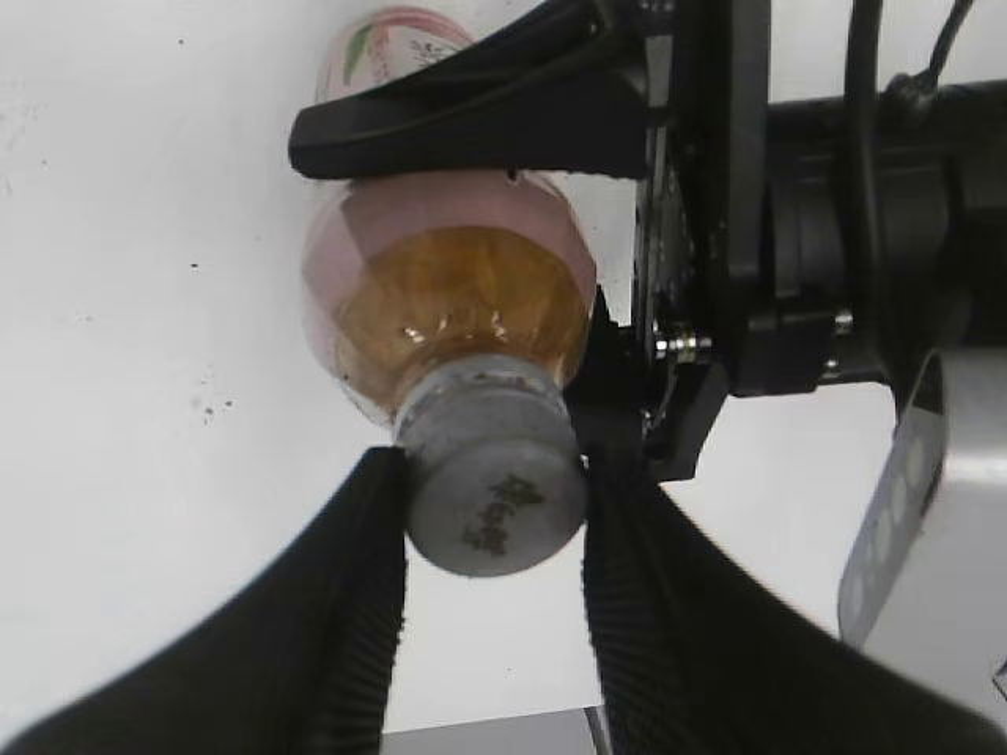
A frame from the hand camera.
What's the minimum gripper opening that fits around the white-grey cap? roughly 2.4 centimeters
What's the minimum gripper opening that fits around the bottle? roughly 4.9 centimeters
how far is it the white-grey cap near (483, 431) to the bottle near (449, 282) roughly 3.7 centimeters
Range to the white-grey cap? roughly 11.1 centimeters
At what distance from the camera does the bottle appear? roughly 13.8 centimeters
